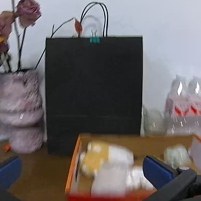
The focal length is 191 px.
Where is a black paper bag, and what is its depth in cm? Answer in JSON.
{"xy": [94, 92], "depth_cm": 48.3}
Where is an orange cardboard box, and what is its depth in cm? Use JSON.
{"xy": [199, 155], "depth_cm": 42.7}
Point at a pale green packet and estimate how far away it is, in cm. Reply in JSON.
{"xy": [177, 156], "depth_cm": 42.2}
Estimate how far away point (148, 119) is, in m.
0.58
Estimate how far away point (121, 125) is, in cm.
49.1
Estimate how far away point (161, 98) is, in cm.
57.7
